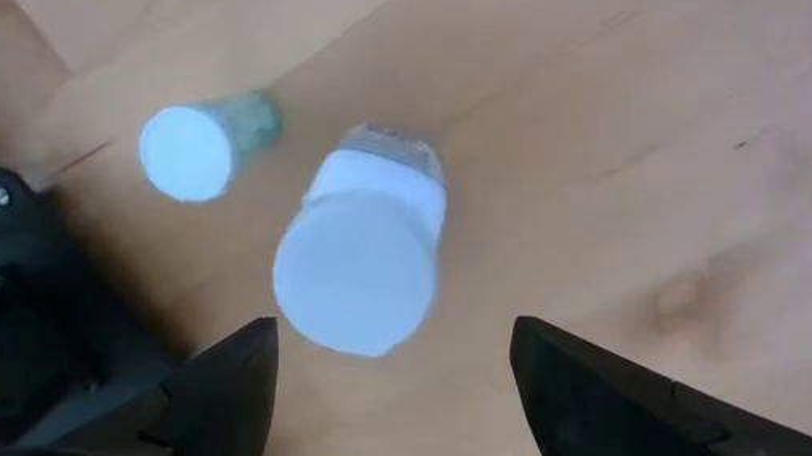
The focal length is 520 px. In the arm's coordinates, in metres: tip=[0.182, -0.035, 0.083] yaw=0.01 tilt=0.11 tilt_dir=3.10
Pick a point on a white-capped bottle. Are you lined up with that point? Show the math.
White-capped bottle: at (356, 264)
Spot straight below the gripper: (394, 307)
Gap right in the picture: about -0.009 m
Gap up in the picture: about 0.010 m
Picture right, in the arm's axes = (cos(yaw), sin(yaw)) = (cos(0.01), sin(0.01)) = (1.000, 0.010)
Picture up, in the arm's axes = (-sin(yaw), cos(yaw)) = (-0.010, 1.000)
Move = gap right * picture right + gap up * picture up = -0.009 * (1.000, 0.010) + 0.010 * (-0.010, 1.000) = (-0.009, 0.010) m
Target = tip + move = (0.182, -0.035) + (-0.009, 0.010) = (0.173, -0.025) m
Distance to move = sqrt((-0.009)^2 + 0.010^2) = 0.013 m
Lined up (within 0.02 m)? 0.013 < 0.02, so yes
